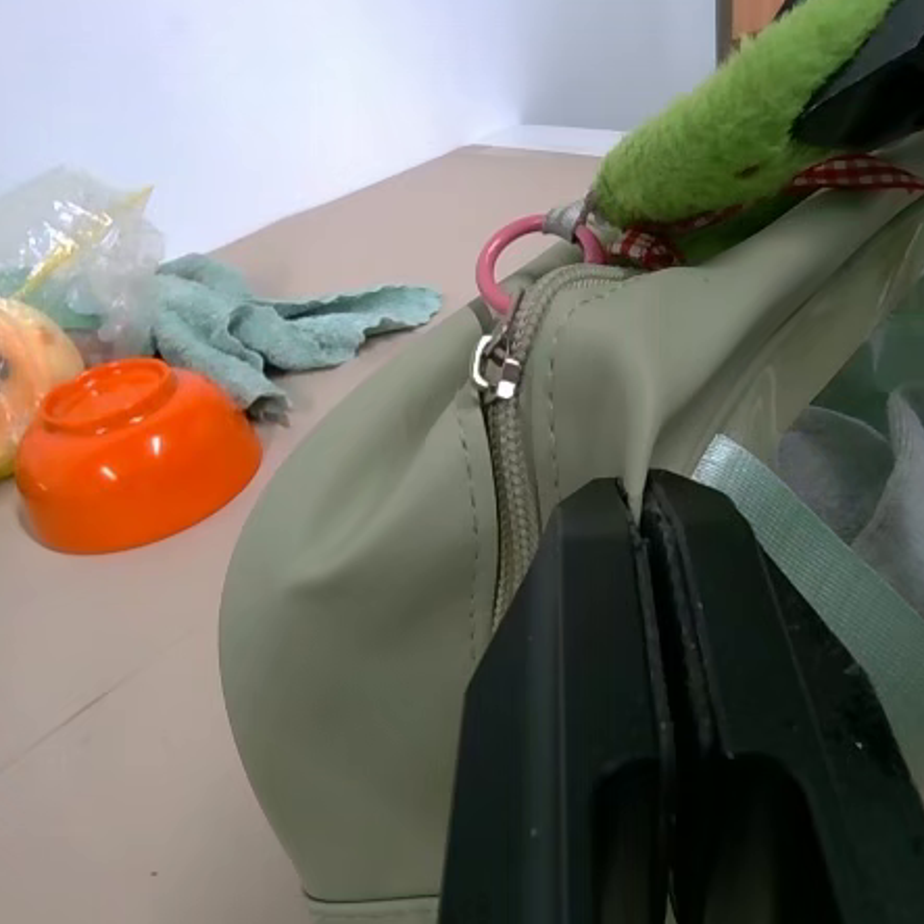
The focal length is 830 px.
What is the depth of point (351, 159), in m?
0.745
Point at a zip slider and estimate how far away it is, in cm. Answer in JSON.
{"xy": [497, 374], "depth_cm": 11.4}
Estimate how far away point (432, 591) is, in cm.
11.3
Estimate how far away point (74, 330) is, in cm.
40.6
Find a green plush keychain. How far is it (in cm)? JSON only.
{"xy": [718, 151], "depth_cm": 12.4}
